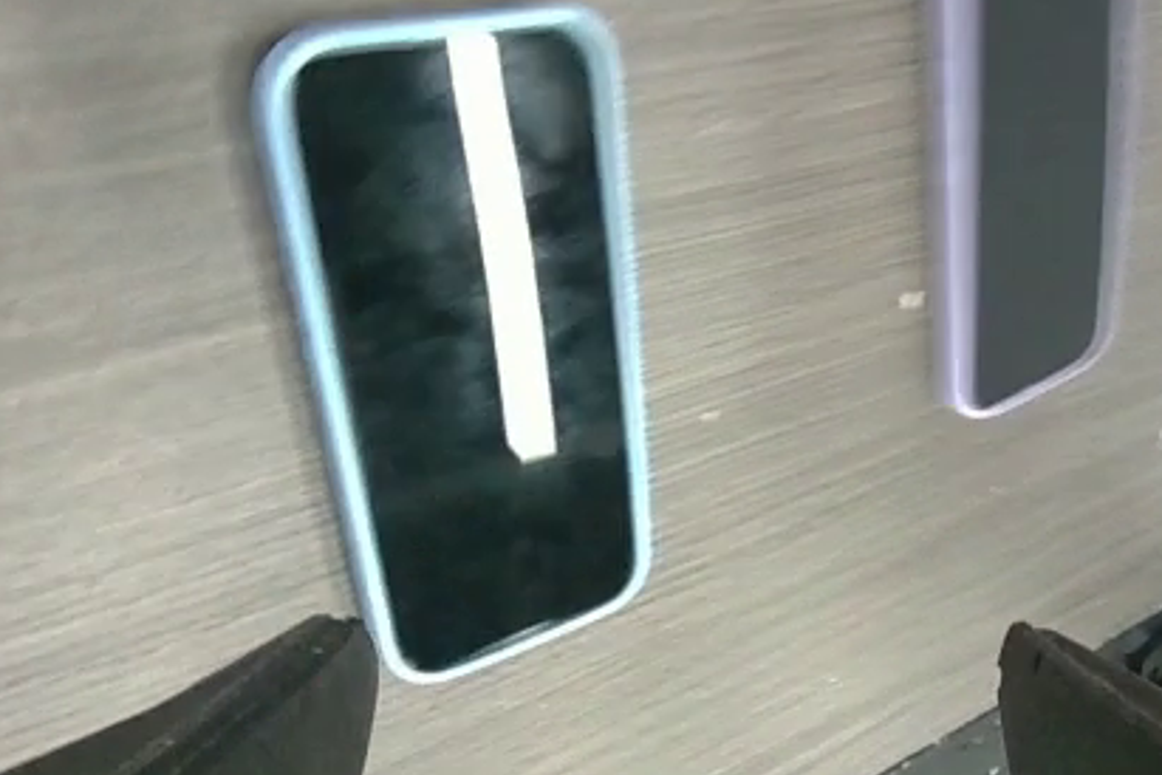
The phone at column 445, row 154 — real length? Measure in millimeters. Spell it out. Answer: One hundred fifty-one millimetres.
